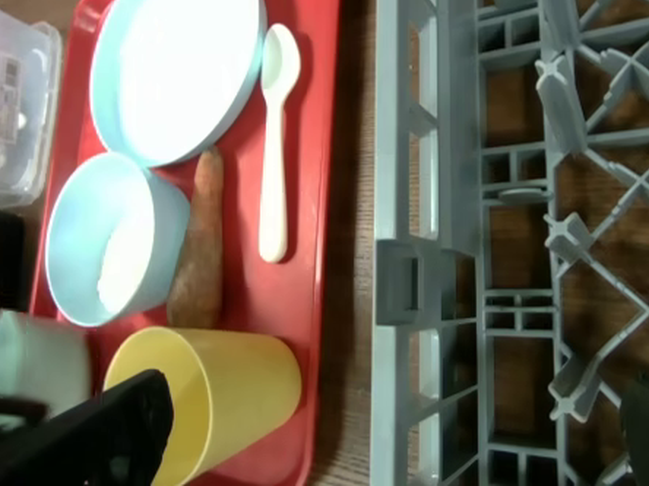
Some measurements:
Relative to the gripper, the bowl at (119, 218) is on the left.
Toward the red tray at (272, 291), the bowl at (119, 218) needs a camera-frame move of 13.5 centimetres right, 4.7 centimetres down and 6.0 centimetres back.
